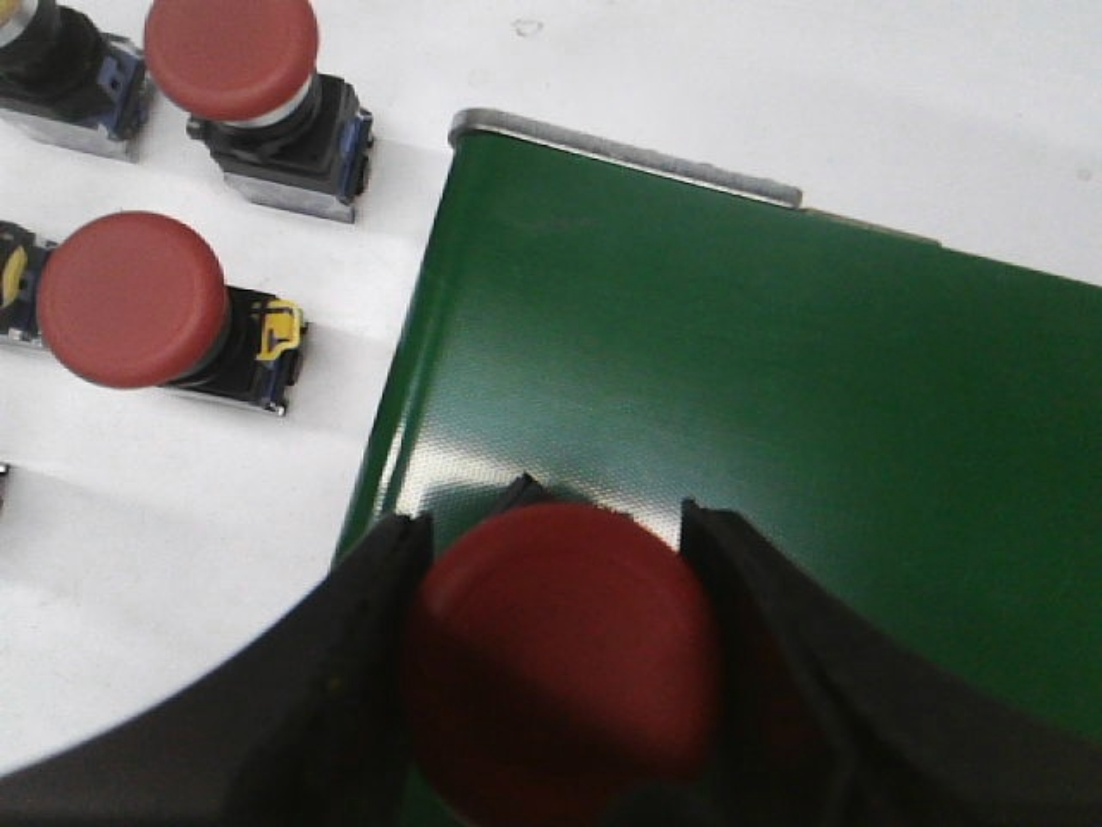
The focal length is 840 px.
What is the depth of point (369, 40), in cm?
26.7
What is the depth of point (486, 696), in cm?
9.7
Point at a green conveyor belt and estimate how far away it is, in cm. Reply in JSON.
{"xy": [739, 397], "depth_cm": 18.2}
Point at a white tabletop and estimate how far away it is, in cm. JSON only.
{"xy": [157, 500], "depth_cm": 24.2}
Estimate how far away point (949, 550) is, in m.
0.18
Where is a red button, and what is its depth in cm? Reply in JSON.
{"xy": [563, 659], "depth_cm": 9.8}
